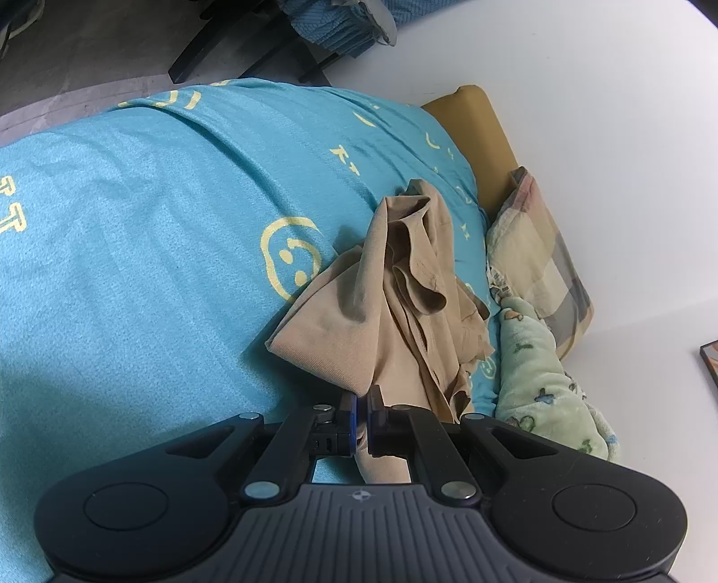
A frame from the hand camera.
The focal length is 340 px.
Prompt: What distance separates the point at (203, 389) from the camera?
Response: About 154 millimeters.

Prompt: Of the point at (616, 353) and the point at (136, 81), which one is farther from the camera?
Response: The point at (616, 353).

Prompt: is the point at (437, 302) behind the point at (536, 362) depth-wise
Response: No.

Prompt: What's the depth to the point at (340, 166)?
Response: About 326 millimeters.

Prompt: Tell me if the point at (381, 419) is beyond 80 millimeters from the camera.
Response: Yes.

